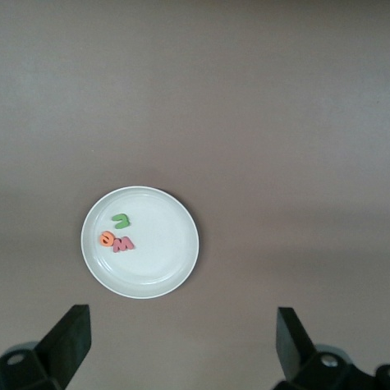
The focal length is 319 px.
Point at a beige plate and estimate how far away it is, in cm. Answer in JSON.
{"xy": [159, 263], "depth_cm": 56.1}
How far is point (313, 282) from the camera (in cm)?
57.4
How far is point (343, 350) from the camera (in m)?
0.599
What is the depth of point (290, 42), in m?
0.501
